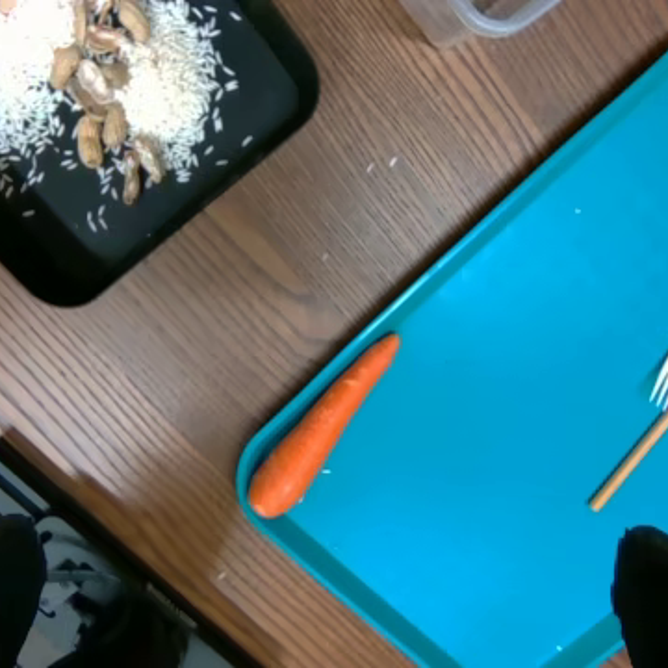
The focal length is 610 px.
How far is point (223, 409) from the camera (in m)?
0.373
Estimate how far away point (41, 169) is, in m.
0.327
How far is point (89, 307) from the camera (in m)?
0.351
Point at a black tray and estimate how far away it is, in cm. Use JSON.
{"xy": [65, 256], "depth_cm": 34.2}
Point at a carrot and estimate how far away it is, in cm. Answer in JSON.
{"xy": [284, 475], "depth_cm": 36.0}
